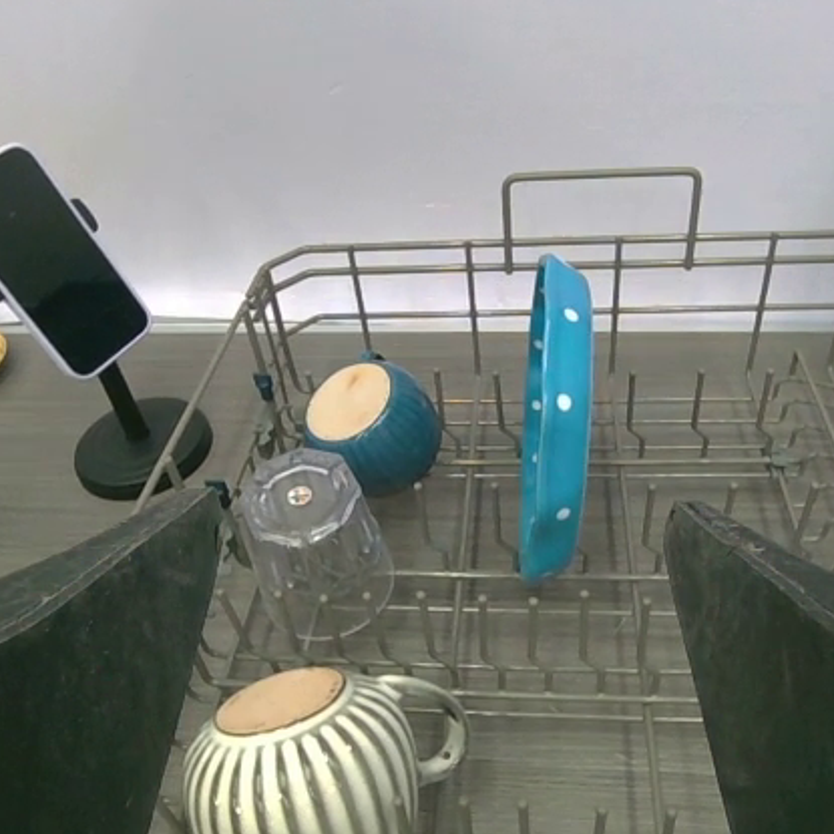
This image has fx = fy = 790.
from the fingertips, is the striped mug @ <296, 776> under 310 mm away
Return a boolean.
True
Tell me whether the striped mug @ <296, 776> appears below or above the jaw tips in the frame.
Below
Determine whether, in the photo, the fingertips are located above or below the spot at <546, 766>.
Above
